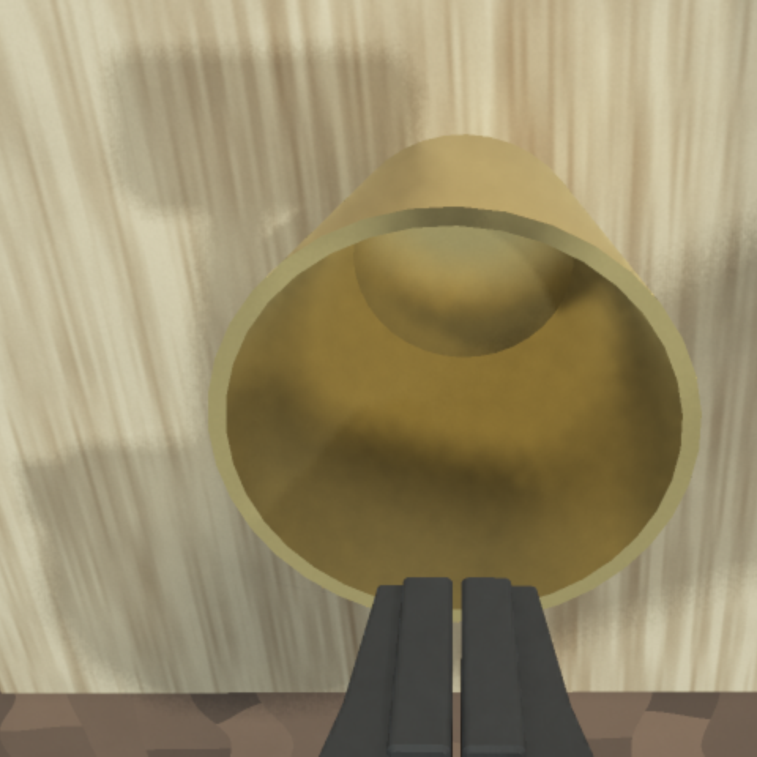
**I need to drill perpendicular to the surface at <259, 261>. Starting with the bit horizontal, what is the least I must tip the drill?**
90 deg

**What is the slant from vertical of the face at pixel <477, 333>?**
90 deg

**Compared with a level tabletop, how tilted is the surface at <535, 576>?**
81 deg

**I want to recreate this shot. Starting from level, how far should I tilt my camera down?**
59 deg

